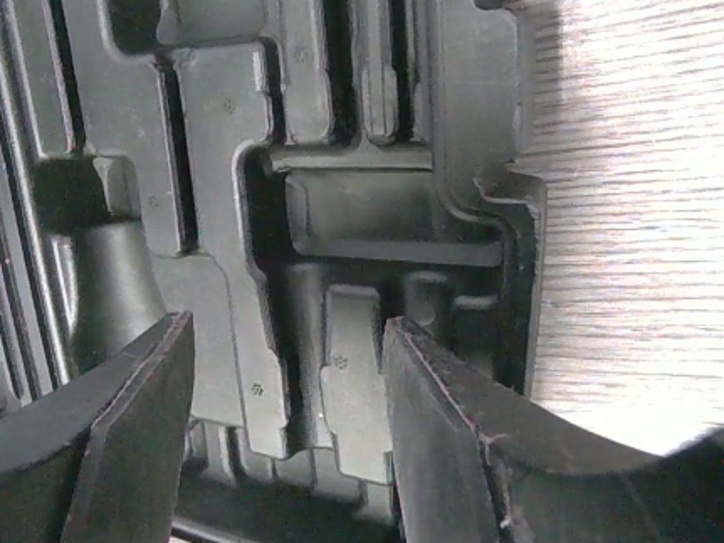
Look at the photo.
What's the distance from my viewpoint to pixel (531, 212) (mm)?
125 millimetres.
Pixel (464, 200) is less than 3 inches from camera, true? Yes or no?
No.
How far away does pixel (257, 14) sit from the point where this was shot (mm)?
151 millimetres.
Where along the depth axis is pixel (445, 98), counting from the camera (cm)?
12.2 centimetres.
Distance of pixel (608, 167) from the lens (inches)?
5.9 inches.
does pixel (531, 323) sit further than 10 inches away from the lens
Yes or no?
No.
